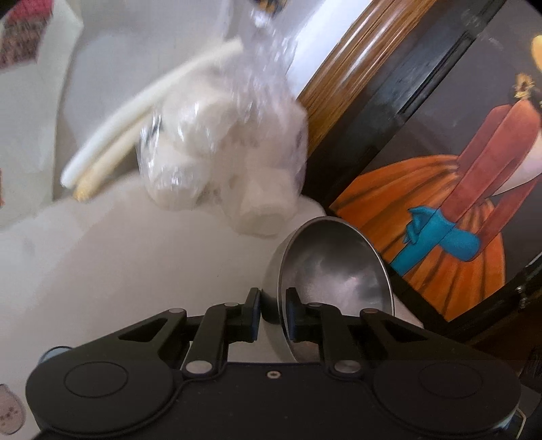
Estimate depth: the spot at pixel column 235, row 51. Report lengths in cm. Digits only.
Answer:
20.4
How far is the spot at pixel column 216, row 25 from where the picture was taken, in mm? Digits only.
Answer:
196
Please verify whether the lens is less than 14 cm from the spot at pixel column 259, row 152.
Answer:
No
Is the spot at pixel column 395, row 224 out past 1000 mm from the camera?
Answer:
No
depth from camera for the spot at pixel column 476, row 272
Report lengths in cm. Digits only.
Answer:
57.5
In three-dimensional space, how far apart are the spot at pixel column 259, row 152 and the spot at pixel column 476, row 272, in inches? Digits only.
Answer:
29.1
